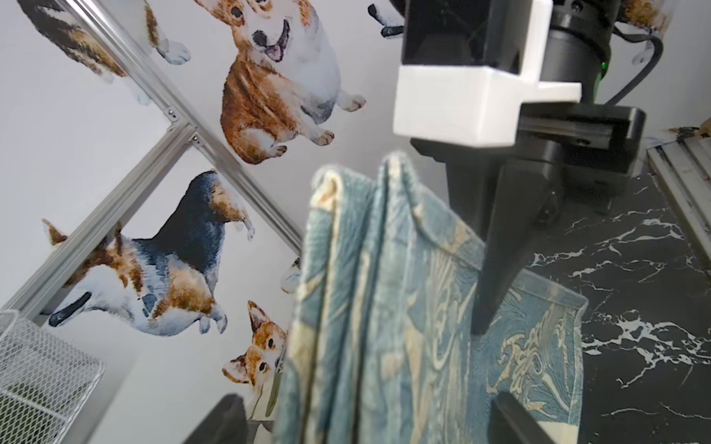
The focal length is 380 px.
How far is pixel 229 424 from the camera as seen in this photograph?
0.279 feet

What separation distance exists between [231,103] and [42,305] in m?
0.419

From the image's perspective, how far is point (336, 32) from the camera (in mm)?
593

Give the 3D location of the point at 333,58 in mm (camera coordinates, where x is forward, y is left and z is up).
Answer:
(624, 37, 259)

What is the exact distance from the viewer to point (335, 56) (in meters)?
0.622

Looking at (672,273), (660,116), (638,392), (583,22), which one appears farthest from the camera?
(660,116)

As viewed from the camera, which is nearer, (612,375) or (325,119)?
(612,375)

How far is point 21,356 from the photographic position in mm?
395

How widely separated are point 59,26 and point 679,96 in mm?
983

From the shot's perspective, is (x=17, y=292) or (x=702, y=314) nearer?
(x=702, y=314)

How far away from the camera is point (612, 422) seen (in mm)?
420

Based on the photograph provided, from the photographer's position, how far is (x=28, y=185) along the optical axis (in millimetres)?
538

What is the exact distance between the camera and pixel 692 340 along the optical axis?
16.67 inches

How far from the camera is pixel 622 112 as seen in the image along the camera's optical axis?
143 millimetres

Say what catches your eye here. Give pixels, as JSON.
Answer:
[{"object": "printed cloth", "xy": [533, 349]}, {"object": "folded cloth", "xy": [396, 337]}]

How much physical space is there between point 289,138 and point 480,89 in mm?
688

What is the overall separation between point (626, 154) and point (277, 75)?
0.616 metres

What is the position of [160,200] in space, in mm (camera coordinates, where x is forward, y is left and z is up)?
(690, 350, 37)
